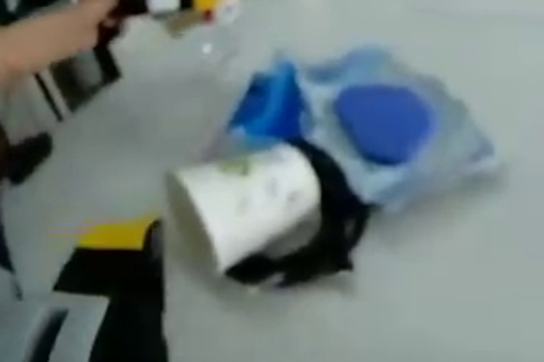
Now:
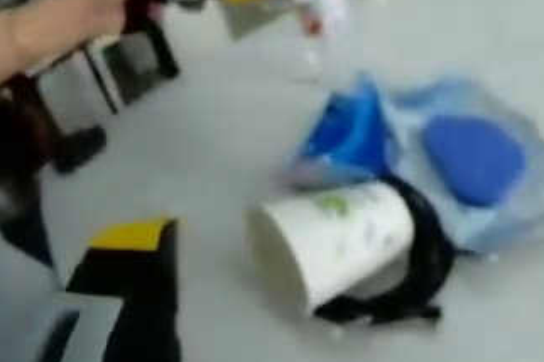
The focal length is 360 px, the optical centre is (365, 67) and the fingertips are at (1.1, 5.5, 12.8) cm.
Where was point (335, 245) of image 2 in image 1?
[236, 203]
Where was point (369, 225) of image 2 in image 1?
[271, 184]
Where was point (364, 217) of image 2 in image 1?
[266, 176]
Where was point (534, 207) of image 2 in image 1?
[442, 161]
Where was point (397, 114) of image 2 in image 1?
[313, 87]
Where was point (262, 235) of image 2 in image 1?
[175, 200]
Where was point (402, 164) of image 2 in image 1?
[316, 132]
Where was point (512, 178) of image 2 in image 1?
[419, 136]
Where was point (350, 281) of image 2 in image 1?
[260, 240]
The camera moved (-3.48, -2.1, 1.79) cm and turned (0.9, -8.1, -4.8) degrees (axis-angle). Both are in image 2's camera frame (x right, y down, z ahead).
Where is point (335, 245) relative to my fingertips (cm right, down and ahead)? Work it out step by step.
Match in image 1: (236, 203)
Lens distortion: too large to triangulate
Depth ≈ 16.8 cm
Right of the camera ≈ -1.6 cm
Down from the camera ≈ 9.1 cm
Offset = (right, down, depth) - fingertips = (-1.6, 9.1, 16.8) - (1.1, 5.5, 12.8) = (-2.7, 3.6, 4.0) cm
Would the fingertips close on that exact spot? no
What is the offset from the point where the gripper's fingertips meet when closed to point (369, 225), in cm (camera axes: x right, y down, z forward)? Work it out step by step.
Match in image 1: (271, 184)
Lens distortion: too large to triangulate
Depth ≈ 18.7 cm
Right of the camera ≈ 0.2 cm
Down from the camera ≈ 8.8 cm
Offset = (right, down, depth) - fingertips = (0.2, 8.8, 18.7) - (1.1, 5.5, 12.8) = (-0.9, 3.3, 5.9) cm
Would the fingertips close on that exact spot? no
